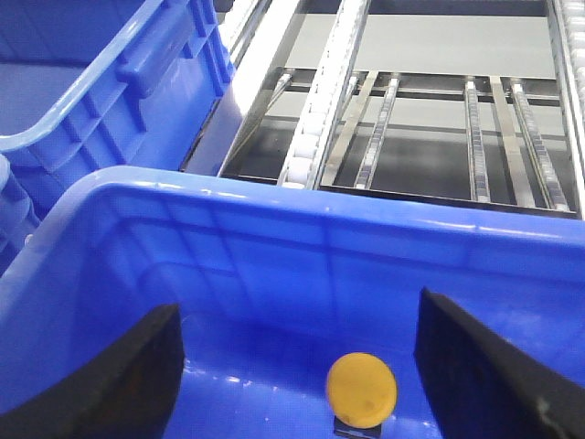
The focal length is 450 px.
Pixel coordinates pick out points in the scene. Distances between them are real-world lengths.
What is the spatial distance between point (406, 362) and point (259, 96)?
13.63 inches

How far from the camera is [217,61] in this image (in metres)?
0.530

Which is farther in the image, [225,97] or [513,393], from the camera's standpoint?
[225,97]

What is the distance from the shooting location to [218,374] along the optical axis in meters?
0.341

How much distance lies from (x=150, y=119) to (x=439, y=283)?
29.0 centimetres

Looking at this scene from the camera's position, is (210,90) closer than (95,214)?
No

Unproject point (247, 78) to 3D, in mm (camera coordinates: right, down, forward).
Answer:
(-53, -162, 560)

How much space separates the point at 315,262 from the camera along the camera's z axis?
0.260m

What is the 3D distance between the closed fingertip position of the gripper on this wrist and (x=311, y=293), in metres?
0.178

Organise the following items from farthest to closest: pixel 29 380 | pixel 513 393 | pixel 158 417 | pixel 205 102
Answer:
1. pixel 205 102
2. pixel 29 380
3. pixel 158 417
4. pixel 513 393

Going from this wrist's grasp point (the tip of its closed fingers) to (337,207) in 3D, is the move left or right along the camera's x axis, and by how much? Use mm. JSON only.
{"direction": "right", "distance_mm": 21}

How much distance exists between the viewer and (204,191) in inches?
9.48

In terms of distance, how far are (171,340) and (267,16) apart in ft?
2.134

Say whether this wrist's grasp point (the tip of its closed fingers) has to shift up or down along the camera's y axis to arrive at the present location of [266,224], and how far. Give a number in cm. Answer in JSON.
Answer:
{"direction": "up", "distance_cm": 2.4}

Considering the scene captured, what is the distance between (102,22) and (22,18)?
0.417 feet

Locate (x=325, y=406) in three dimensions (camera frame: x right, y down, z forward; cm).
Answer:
(2.5, 13.9, 31.9)

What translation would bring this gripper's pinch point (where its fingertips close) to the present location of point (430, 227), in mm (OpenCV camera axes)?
(63, -23, 95)

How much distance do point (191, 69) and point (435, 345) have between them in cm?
43.5

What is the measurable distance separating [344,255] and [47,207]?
0.219 meters

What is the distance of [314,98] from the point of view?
1.809 feet

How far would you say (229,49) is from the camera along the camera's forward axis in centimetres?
61.5

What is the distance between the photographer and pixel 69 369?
0.835ft

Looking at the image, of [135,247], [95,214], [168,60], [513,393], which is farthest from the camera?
[168,60]

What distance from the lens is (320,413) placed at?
1.037 feet

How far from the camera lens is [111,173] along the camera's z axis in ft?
0.851

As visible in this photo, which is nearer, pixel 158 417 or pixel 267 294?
pixel 158 417

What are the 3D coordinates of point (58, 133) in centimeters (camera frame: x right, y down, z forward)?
(-15.6, -5.1, 30.6)
